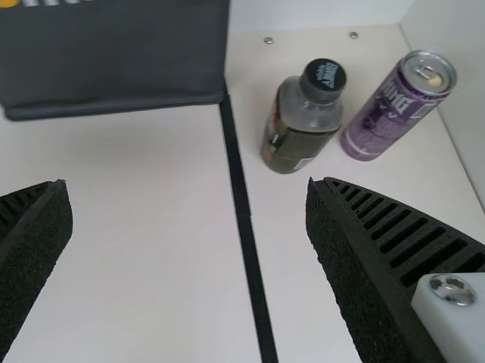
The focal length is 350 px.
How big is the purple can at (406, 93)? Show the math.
Actual size ≈ 15.5 cm
Edges: (344, 150), (445, 59)
Size in pixels = sqrt((445 - 344)^2 + (150 - 59)^2) = 136 px
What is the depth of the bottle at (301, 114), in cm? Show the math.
Actual size ≈ 6.9 cm
Edges: (273, 105), (339, 128)
Size in pixels = sqrt((339 - 273)^2 + (128 - 105)^2) = 70 px
Depth = focal length * actual size / size in pixels = 350 * 6.9 / 70 = 34.5 cm
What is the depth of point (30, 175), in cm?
43.0
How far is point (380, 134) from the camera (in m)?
0.394
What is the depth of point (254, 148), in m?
0.461
